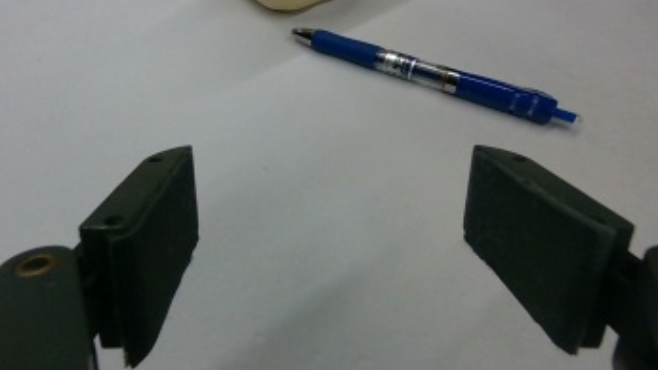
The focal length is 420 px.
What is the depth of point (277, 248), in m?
0.16
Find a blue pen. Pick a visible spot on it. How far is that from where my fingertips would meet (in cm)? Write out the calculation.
Where the fingertips would meet: pixel (332, 170), depth ≈ 11.4 cm
Blue pen: pixel (529, 103), depth ≈ 18.7 cm
Ahead = object depth - fingertip depth = 18.7 - 11.4 = 7.3 cm
Right of the fingertips ≈ 9.6 cm
Down from the fingertips ≈ -2.5 cm
Distance = √(ahead² + right² + down²) = √(7.3² + 9.6² + (-2.5)²) = 12.3 cm
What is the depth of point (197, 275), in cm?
15.4
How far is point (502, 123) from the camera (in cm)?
19.3
